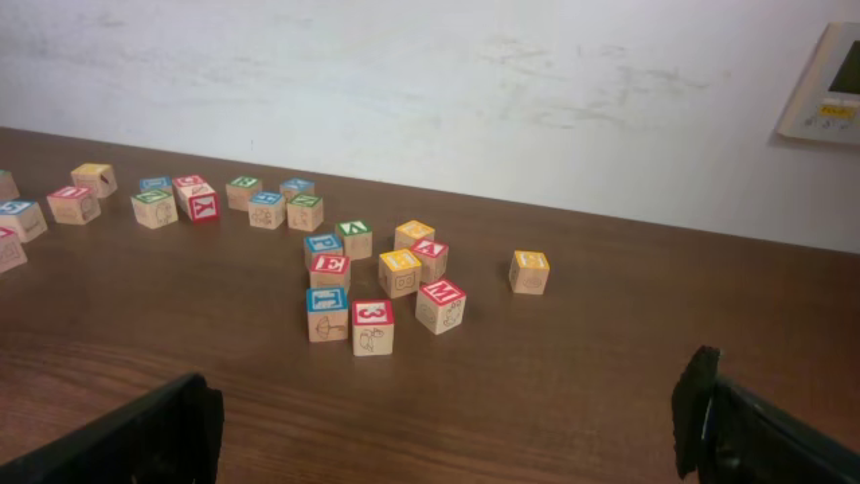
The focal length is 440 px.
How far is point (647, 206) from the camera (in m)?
0.600
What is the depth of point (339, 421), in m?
0.282
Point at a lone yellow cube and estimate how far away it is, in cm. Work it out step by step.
Position in the image: (528, 270)
Edge pixels: (527, 293), (531, 251)
Size in the image = sqrt((531 - 527)**2 + (293 - 251)**2) = 42 px
Actual size ~ 4.1 cm
Depth = focal length * actual size / size in the image = 440 * 4.1 / 42 = 43.0 cm
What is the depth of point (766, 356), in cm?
38.2
